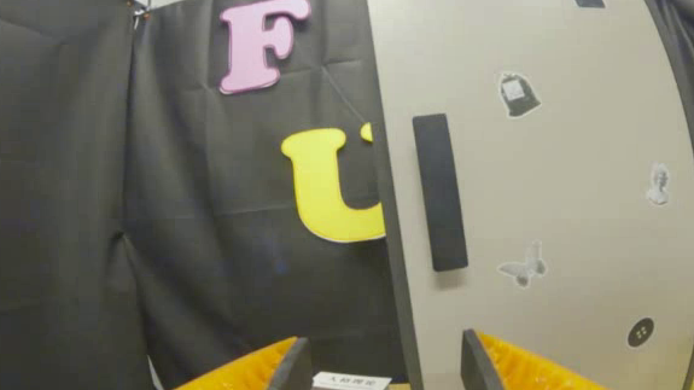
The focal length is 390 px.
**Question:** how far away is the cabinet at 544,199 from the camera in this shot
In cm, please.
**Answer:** 36.7

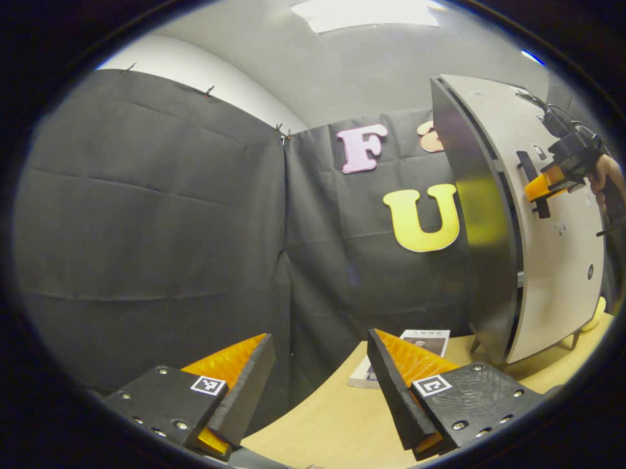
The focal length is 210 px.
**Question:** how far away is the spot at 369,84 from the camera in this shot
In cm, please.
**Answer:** 169.9

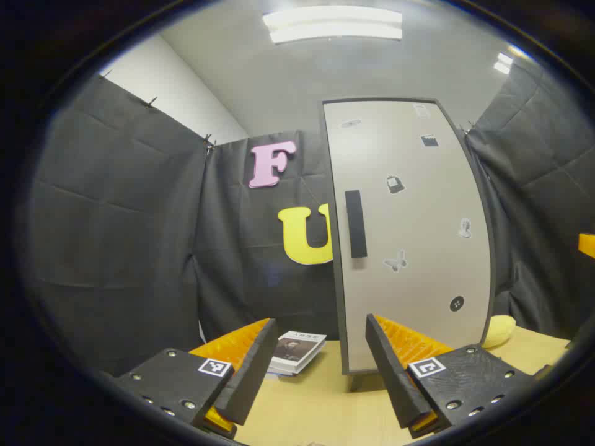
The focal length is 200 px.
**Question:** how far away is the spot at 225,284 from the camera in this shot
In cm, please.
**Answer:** 99.1

